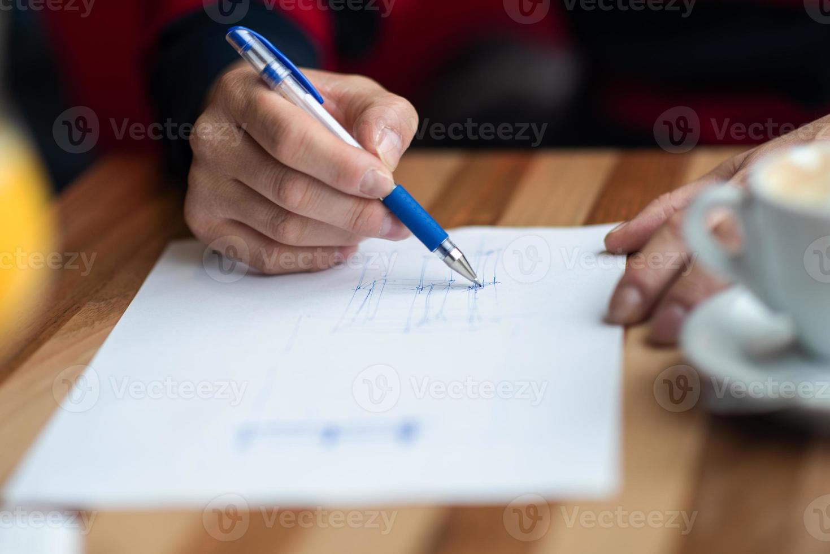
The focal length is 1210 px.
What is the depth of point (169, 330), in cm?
45.6
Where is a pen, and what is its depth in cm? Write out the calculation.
Position in the image: (314, 106)
Edge pixels: (234, 26), (481, 283)
Size in pixels = sqrt((481 - 234)^2 + (283 - 26)^2) = 356 px
True size: about 13.9 cm
Depth = focal length * true size / size in pixels = 1210 * 13.9 / 356 = 47.2 cm
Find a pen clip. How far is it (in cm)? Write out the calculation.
Position in the image: (283, 61)
Edge pixels: (237, 25), (322, 97)
Size in pixels = sqrt((322 - 237)^2 + (97 - 25)^2) = 111 px
True size: about 4.4 cm
Depth = focal length * true size / size in pixels = 1210 * 4.4 / 111 = 48.0 cm
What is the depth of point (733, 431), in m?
0.375
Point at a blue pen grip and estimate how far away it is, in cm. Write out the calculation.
Position in the image: (415, 217)
Edge pixels: (392, 191), (440, 243)
Size in pixels = sqrt((440 - 392)^2 + (243 - 191)^2) = 71 px
True size: about 2.8 cm
Depth = focal length * true size / size in pixels = 1210 * 2.8 / 71 = 47.7 cm
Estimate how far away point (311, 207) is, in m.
0.478
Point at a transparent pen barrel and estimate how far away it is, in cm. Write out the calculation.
Position in the image: (312, 107)
Edge pixels: (281, 81), (361, 147)
Size in pixels = sqrt((361 - 281)^2 + (147 - 81)^2) = 104 px
True size: about 4.1 cm
Depth = focal length * true size / size in pixels = 1210 * 4.1 / 104 = 47.7 cm
